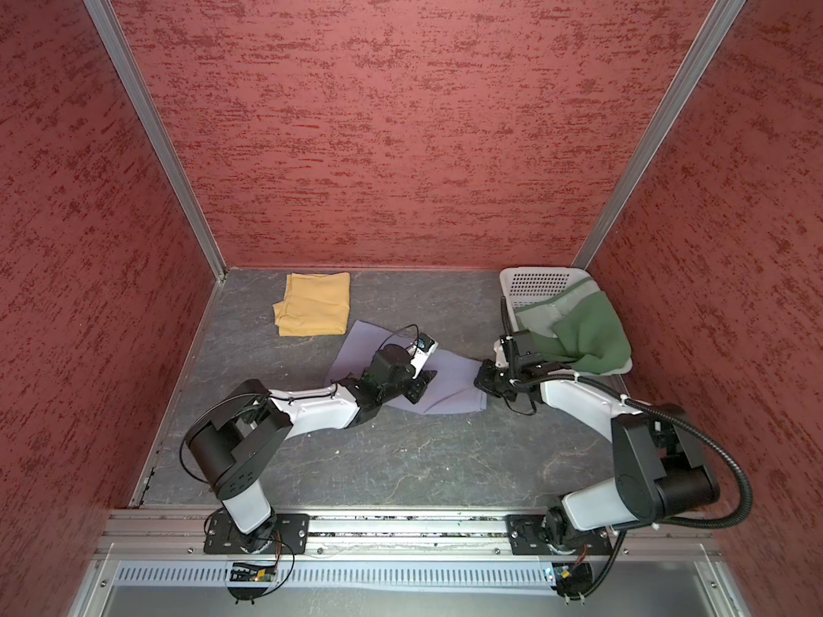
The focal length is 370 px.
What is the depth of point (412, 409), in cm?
92.2
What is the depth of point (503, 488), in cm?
82.0
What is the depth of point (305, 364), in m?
1.021
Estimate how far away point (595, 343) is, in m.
0.958
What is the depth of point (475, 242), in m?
1.196
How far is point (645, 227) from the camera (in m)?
0.973
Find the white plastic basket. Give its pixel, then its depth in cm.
(519, 286), 114.4 cm
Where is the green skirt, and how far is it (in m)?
(580, 323), 1.002 m
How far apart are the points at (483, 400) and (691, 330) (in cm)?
47.4
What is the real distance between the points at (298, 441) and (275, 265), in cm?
64.2
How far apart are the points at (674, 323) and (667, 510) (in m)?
0.595
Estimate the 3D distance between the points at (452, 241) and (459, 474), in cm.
68.4
